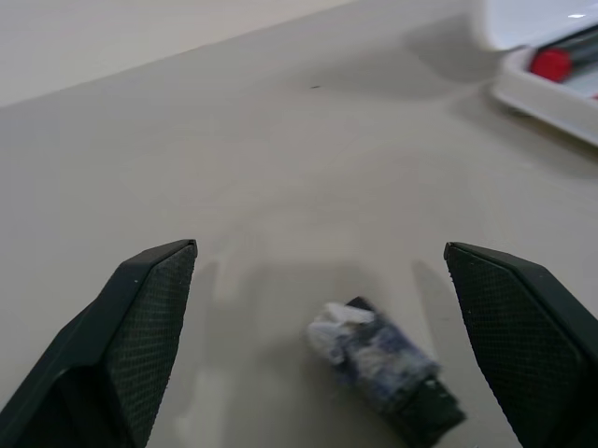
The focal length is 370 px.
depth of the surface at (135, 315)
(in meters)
0.065
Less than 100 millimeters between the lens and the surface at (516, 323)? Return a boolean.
true
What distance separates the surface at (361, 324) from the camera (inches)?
3.8
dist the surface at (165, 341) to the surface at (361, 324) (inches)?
1.9
